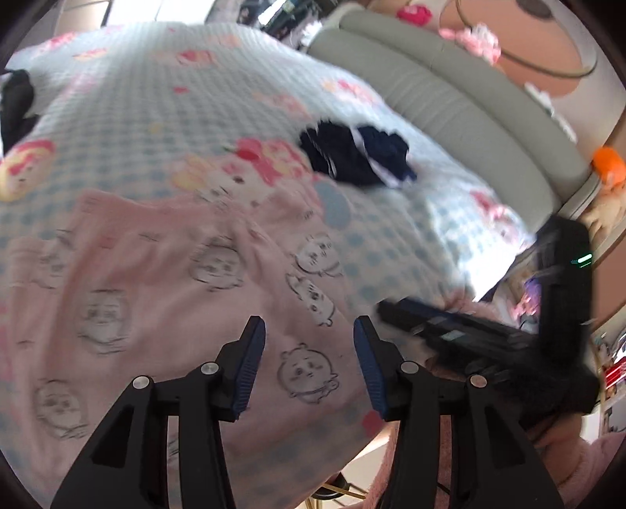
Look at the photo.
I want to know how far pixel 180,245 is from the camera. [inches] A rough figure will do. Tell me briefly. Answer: Along the camera's viewing axis, pixel 180,245 is 6 inches out.
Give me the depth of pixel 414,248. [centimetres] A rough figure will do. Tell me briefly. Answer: The camera sees pixel 414,248 at a depth of 31 centimetres.
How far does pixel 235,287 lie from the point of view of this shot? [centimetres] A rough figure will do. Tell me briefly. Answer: From where the picture was taken, pixel 235,287 is about 16 centimetres away.
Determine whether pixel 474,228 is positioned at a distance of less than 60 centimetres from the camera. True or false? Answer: true
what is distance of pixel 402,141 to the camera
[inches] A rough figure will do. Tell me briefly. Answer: Pixel 402,141 has a depth from the camera of 18 inches.
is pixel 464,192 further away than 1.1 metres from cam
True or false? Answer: false
